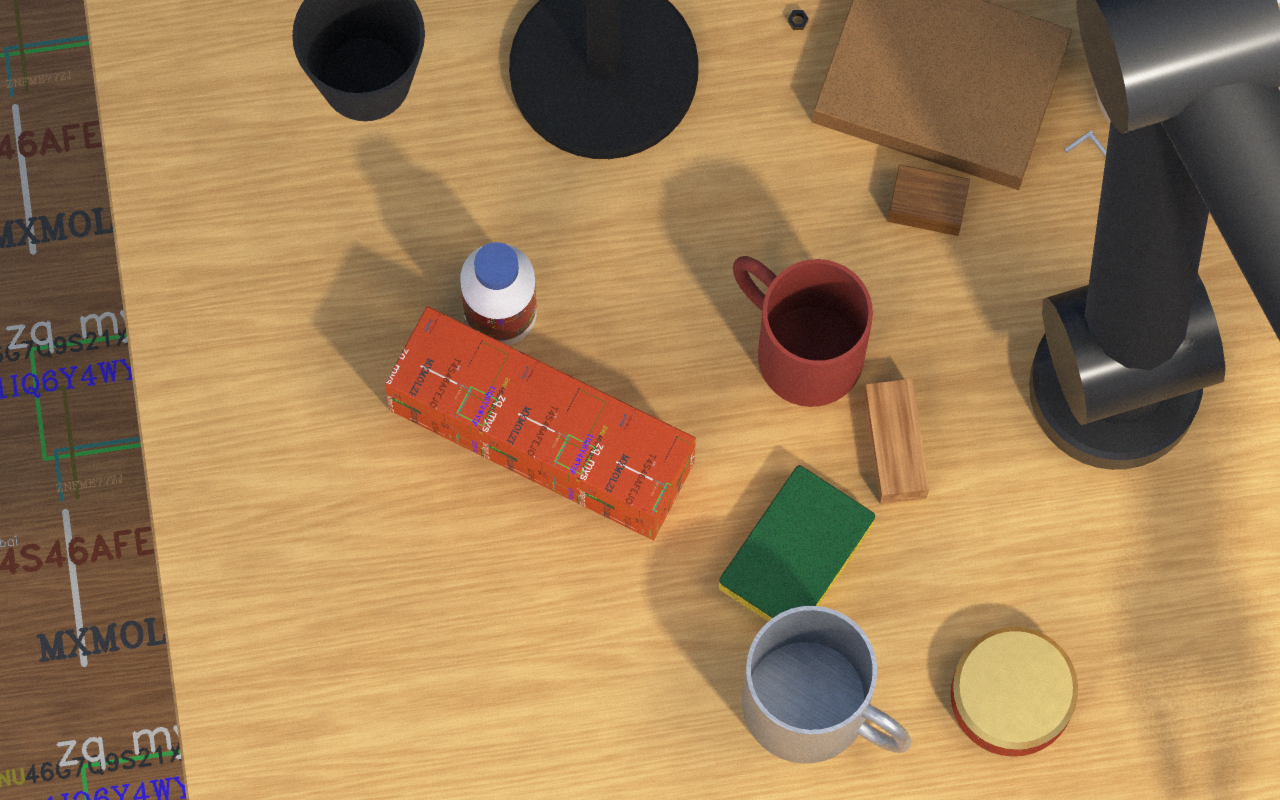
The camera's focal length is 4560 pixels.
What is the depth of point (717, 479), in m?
3.171
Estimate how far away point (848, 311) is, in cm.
317.1
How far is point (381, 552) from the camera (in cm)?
315.6
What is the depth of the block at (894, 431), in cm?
321.9
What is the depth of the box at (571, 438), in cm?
311.8
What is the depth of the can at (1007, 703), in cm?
314.6
